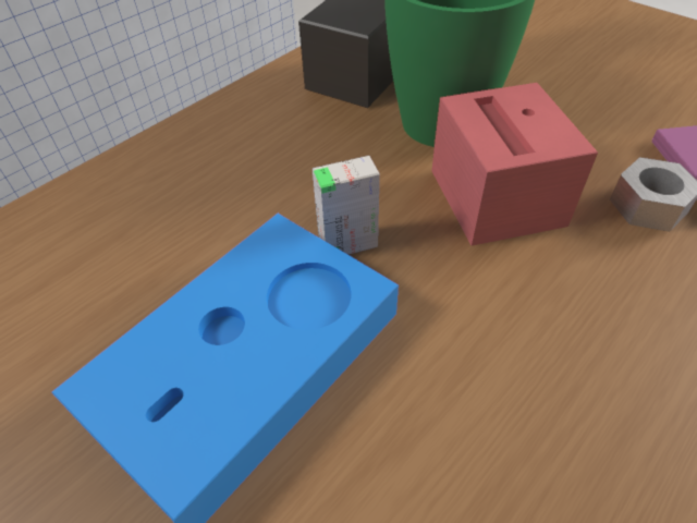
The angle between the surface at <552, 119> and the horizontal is 0°.
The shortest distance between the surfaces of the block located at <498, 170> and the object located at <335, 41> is 8.2 centimetres.
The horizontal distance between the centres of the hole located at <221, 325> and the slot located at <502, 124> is 18.1 centimetres.
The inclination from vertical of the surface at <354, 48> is 0°.
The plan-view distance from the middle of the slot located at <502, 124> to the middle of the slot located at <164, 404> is 21.9 centimetres.
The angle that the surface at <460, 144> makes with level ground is 90°.
